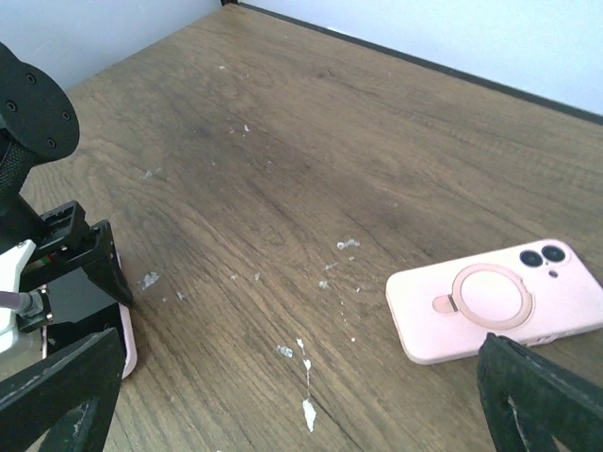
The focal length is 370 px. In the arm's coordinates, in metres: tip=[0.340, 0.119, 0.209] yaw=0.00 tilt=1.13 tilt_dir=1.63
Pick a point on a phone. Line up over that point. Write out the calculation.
Phone: at (532, 294)
Going straight down, the gripper lands: below the image
Offset right in the image ≈ 0.151 m
Offset up in the image ≈ 0.103 m
Image right, in the arm's axes = (cos(yaw), sin(yaw)) = (cos(0.00), sin(0.00)) = (1.000, 0.000)
Image up, in the arm's axes = (-sin(yaw), cos(yaw)) = (0.000, 1.000)
Move = offset right × image right + offset up × image up = 0.151 × (1.000, 0.000) + 0.103 × (0.000, 1.000) = (0.151, 0.103) m
New position = tip + move = (0.340, 0.119) + (0.151, 0.103) = (0.491, 0.222) m
Distance to move = √(0.151² + 0.103²) = 0.183 m
Lined up before the move (within 0.02 m)? 0.183 ≥ 0.02, so no
